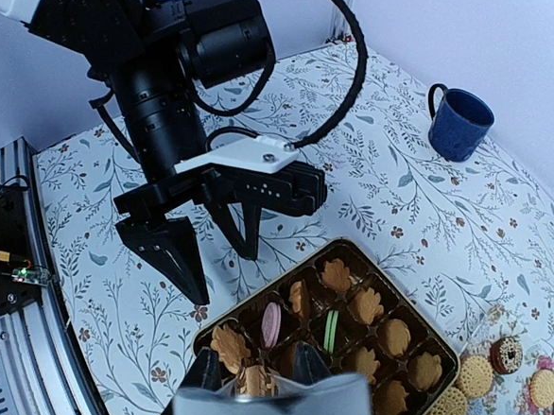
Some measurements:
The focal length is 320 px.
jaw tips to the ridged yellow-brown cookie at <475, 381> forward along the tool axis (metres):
0.068
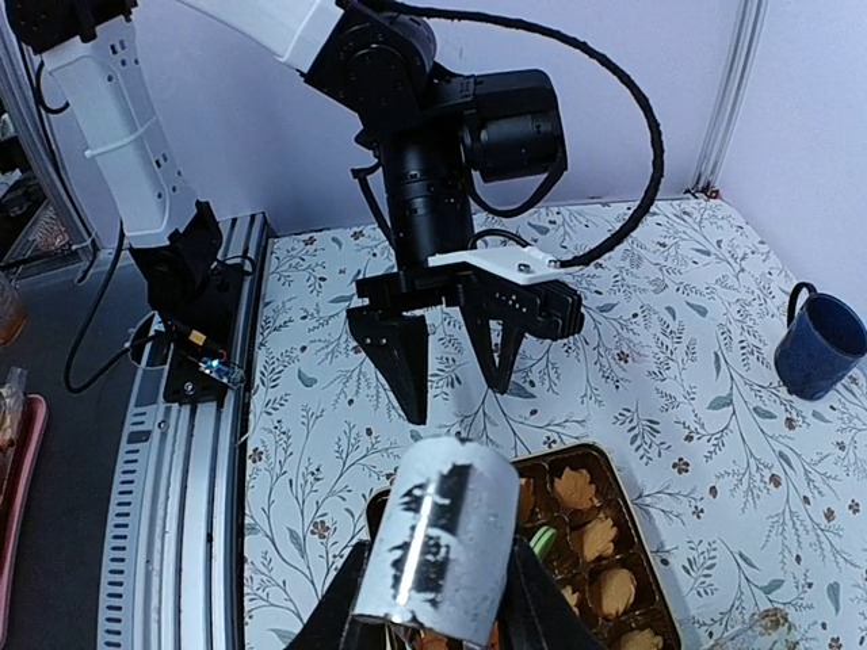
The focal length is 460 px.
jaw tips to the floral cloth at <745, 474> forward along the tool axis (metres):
0.187
